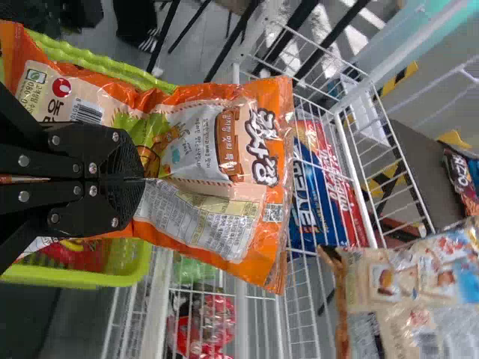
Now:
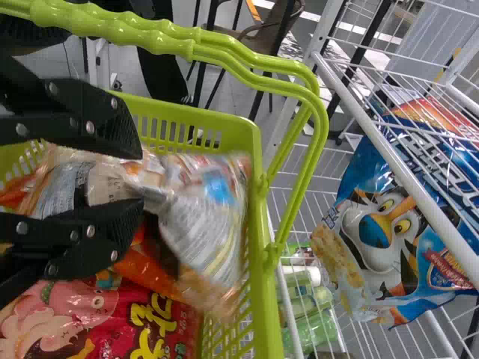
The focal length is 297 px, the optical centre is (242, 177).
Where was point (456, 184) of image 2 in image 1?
[297, 191]
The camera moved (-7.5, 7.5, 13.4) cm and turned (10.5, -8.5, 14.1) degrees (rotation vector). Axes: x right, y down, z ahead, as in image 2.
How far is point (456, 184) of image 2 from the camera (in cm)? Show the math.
Same point in image 1: (297, 191)
Lens distortion: small
Corrected for the turn = (297, 191) rotated by (-10.5, 8.5, -14.1) degrees = (354, 227)
Disparity in x = 354 - 456 = -102 px
Pixels from centre = 354 - 242 = 112 px
Depth = (focal length * move right - pixels from centre * move ahead) / disparity = (297 * (-7.5) - 112 * 13.4) / (-102) = (-2227.5 - 1500.8) / (-102) = -3728.3 / (-102) = 36.6 cm
